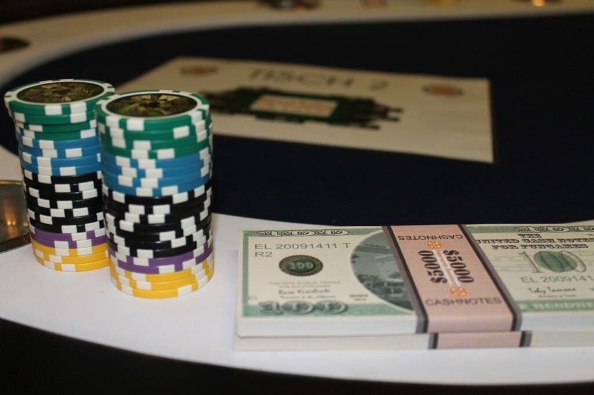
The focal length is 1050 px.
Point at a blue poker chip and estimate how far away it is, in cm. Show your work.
Pixel: (153, 190)
Edges: (104, 186), (209, 179)
Apparent span = √((209 − 104)² + (186 − 179)²) = 105 px
Real span ≈ 3.9 cm
Distance = focal length × real span ÷ apparent span = 1050 × 3.9 ÷ 105 = 39.0 cm
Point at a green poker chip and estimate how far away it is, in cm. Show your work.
Pixel: (152, 110)
Edges: (96, 112), (209, 108)
Apparent span = √((209 − 96)² + (112 − 108)²) = 113 px
Real span ≈ 4.2 cm
Distance = focal length × real span ÷ apparent span = 1050 × 4.2 ÷ 113 = 39.0 cm
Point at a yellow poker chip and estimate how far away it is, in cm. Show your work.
Pixel: (166, 276)
Edges: (115, 271), (213, 268)
Apparent span = √((213 − 115)² + (271 − 268)²) = 98 px
Real span ≈ 3.8 cm
Distance = focal length × real span ÷ apparent span = 1050 × 3.8 ÷ 98 = 40.7 cm
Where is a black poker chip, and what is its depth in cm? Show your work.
Pixel: (156, 217)
Edges: (105, 212), (209, 215)
Apparent span = √((209 − 105)² + (215 − 212)²) = 104 px
Real span ≈ 3.9 cm
Distance = focal length × real span ÷ apparent span = 1050 × 3.9 ÷ 104 = 39.4 cm
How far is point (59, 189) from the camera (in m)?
0.41
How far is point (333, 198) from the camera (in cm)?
50.9
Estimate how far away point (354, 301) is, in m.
0.38
